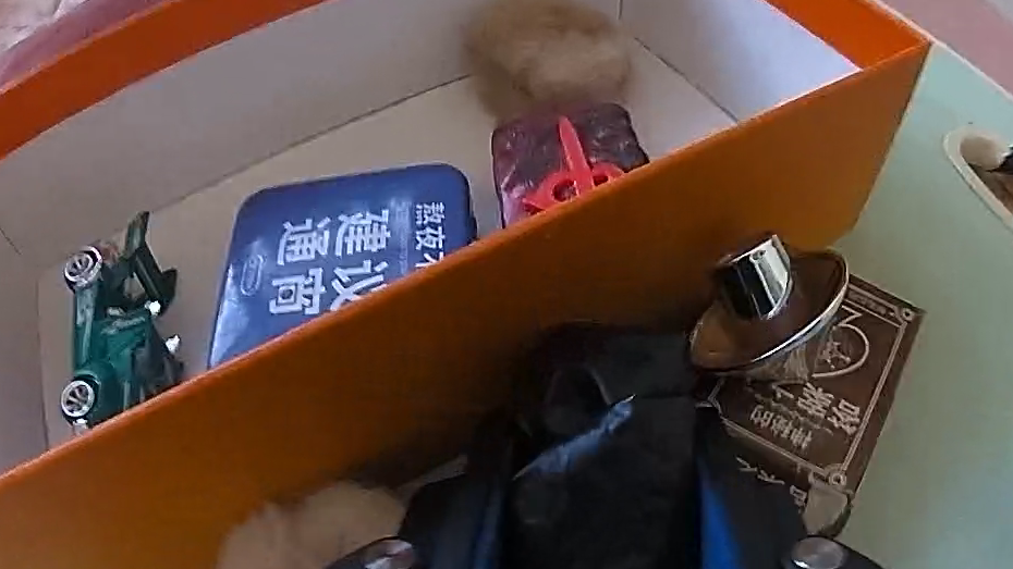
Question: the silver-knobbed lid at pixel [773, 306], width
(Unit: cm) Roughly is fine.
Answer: About 2 cm

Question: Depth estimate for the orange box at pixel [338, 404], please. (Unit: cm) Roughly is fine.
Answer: About 10 cm

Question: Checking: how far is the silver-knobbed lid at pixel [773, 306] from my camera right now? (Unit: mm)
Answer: About 124 mm

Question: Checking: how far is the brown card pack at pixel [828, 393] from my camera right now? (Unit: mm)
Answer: About 133 mm

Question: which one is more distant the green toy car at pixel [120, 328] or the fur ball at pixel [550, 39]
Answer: The fur ball

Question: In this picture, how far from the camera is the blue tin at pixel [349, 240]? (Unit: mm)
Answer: About 147 mm

